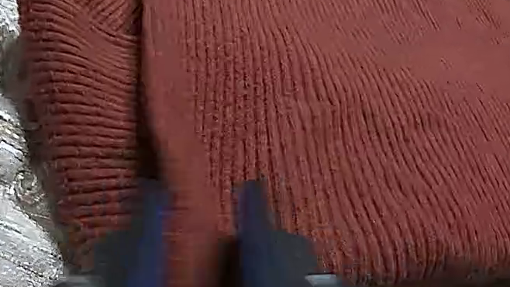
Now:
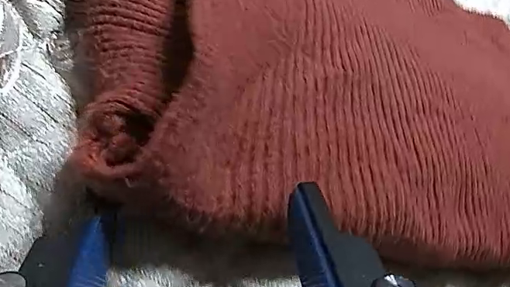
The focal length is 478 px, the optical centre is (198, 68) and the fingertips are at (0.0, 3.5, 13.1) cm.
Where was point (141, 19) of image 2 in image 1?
[103, 143]
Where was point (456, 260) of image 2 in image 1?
[496, 266]
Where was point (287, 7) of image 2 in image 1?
[260, 57]
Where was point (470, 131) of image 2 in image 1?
[475, 129]
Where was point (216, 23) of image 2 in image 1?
[184, 110]
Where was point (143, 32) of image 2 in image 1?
[108, 159]
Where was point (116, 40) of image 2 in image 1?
[82, 178]
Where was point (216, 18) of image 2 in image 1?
[183, 103]
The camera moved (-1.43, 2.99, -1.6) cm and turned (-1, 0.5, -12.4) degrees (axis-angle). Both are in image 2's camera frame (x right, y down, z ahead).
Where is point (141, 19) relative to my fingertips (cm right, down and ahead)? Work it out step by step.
In image 1: (103, 143)
Lens distortion: small
With the camera's turn undone = (103, 143) rotated by (1, -0.5, 12.4) degrees = (86, 112)
Parallax in y = 112 - 19 = 93 px
Pixels from centre = 112 - 68 = 44 px
Depth = (focal length * move down - pixels from centre * move ahead) / parallax = (478 * 2.99 - 44 * (-1.6)) / 93 = (1429.22 - (-70.4)) / 93 = 1499.62 / 93 = 16.1 cm
Right of the camera = (x - centre x) * depth / focal length = (141 - 198) * 16.1 / 478 = -1.9 cm
Down from the camera = (y - centre y) * depth / focal length = (19 - 68) * 16.1 / 478 = -1.7 cm
Offset = (right, down, depth) - fingertips = (-1.9, -1.7, 16.1) - (0.0, 3.5, 13.1) = (-1.9, -5.2, 3.0) cm
Would the fingertips close on that exact spot? no
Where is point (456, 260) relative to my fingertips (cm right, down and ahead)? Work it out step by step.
In image 1: (496, 266)
Lens distortion: too large to triangulate
Depth by eye ≈ 15.8 cm
Right of the camera ≈ 10.2 cm
Down from the camera ≈ 7.6 cm
Offset = (right, down, depth) - fingertips = (10.2, 7.6, 15.8) - (0.0, 3.5, 13.1) = (10.2, 4.1, 2.7) cm
Would the fingertips close on that exact spot? no
